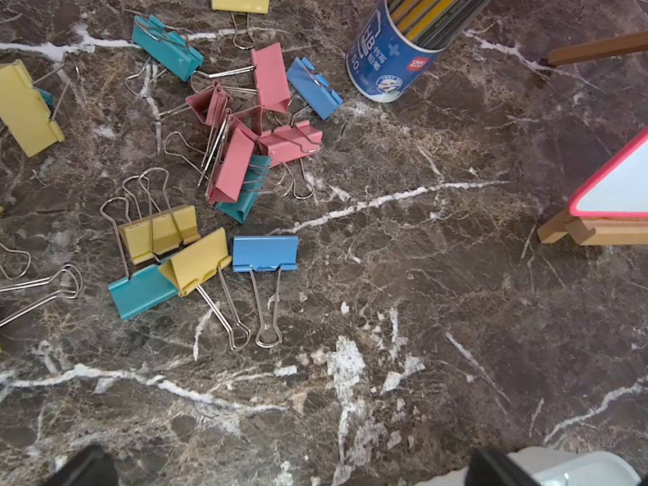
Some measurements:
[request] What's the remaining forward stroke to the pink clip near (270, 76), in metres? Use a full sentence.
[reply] Ignoring sideways offset, the pink clip near (270, 76) is ahead of the fingertips along the approach axis by 0.284 metres.
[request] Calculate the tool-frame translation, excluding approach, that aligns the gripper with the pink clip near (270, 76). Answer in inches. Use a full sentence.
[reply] The in-plane displacement from the gripper axis to the pink clip near (270, 76) amounts to 0.6 inches left and 2.7 inches up.
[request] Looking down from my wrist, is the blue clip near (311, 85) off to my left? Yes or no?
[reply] no
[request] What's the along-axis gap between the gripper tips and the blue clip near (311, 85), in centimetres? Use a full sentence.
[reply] To be level with the blue clip near (311, 85), the gripper must still advance 29.2 centimetres.
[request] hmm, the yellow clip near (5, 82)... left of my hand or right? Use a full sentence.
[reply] Relative to the end effector, the yellow clip near (5, 82) falls on the left.
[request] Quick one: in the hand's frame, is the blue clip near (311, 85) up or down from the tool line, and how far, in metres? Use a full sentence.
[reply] The TCP, moving up or down in the gripper frame to center on the blue clip near (311, 85), needs to go 0.060 metres up.
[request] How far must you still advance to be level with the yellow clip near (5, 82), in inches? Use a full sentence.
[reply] Projected onto the approach axis, the distance from the fingertips to the yellow clip near (5, 82) comes to 7.2 inches.
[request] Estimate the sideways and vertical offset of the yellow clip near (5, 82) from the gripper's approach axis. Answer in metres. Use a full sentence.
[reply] The alignment correction needed for the yellow clip near (5, 82) in gripper coordinates is 0.170 metres left and 0.071 metres up.
